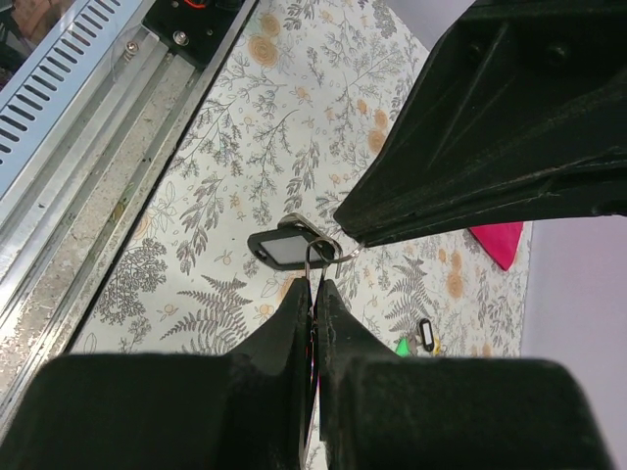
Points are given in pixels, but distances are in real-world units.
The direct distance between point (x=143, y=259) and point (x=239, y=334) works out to one hundred nineteen millimetres.
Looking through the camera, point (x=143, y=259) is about three hundred forty-three millimetres away.
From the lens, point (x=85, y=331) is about three hundred eight millimetres away.
